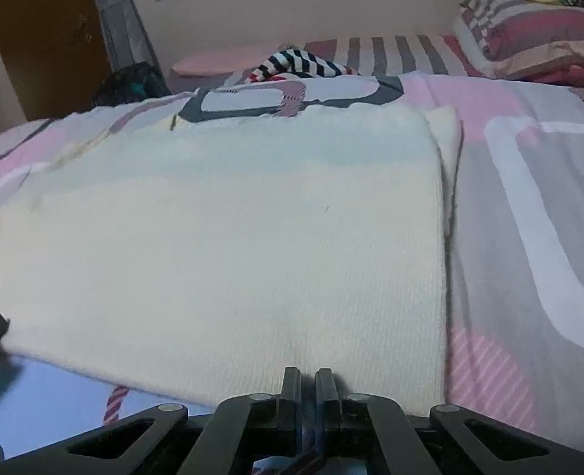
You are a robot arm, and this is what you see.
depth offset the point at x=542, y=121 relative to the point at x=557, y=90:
-66 millimetres
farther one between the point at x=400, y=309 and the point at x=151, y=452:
the point at x=400, y=309
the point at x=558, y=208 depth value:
220 millimetres
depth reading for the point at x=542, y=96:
368 millimetres
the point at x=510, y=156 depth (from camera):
273 millimetres
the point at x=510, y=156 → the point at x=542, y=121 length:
92 millimetres
